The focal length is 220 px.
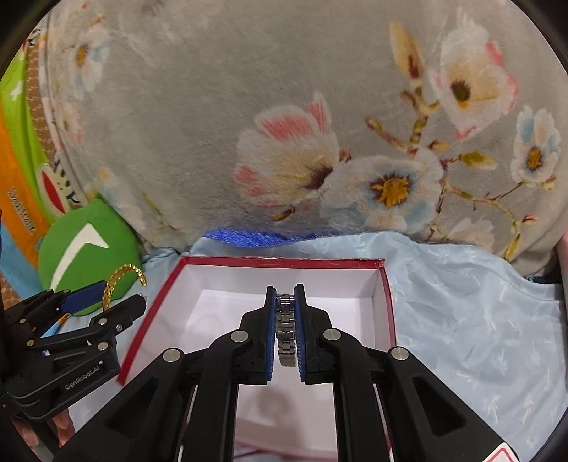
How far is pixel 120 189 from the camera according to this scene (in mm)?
396

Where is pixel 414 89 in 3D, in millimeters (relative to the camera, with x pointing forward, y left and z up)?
(192, -161, 187)

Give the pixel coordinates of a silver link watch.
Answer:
(286, 332)

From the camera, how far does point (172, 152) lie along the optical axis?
32.9 centimetres

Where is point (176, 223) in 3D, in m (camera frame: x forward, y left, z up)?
(0.455, 0.246, 0.035)

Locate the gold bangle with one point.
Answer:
(110, 288)

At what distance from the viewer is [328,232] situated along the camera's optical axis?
1.373ft

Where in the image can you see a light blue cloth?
[479, 302]

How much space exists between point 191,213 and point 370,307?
386 millimetres

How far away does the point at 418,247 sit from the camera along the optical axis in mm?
365

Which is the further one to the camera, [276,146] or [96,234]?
[96,234]

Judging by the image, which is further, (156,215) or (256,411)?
(156,215)

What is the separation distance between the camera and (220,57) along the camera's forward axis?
20.4cm

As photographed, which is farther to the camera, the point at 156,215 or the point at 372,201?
the point at 156,215

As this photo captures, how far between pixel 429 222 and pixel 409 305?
16.4 cm

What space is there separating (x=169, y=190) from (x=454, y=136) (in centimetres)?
50.7

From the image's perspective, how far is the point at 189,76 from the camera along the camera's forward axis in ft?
0.742

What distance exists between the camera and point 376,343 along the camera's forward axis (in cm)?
26.5

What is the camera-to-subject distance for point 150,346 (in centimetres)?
25.6

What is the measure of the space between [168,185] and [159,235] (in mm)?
174
